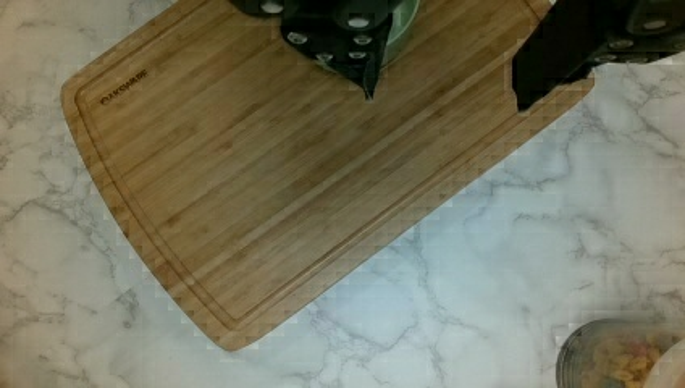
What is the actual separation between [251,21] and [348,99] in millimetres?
120

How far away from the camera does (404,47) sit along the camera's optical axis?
45.8cm

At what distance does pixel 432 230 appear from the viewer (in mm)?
440

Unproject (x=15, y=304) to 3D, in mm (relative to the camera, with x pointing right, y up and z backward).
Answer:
(-297, -103, -443)

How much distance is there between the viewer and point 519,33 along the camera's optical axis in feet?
1.504

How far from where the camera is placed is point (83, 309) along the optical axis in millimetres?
439

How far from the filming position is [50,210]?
0.456 meters

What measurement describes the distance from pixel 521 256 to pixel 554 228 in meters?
0.039

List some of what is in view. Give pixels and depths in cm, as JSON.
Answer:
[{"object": "flat grooved bamboo cutting board", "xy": [275, 173], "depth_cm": 44.0}, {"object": "pale green round bowl", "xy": [401, 36], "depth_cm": 42.6}]

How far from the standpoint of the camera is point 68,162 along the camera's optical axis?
46.3 cm

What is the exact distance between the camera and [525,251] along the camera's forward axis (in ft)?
1.432

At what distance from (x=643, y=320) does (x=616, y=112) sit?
0.604ft

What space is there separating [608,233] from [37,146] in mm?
524

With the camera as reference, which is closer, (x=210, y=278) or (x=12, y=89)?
(x=210, y=278)

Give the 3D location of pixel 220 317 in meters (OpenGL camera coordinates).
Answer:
(-0.108, -0.108, -0.417)

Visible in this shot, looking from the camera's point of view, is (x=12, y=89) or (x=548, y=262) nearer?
(x=548, y=262)

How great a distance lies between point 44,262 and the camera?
1.469 feet
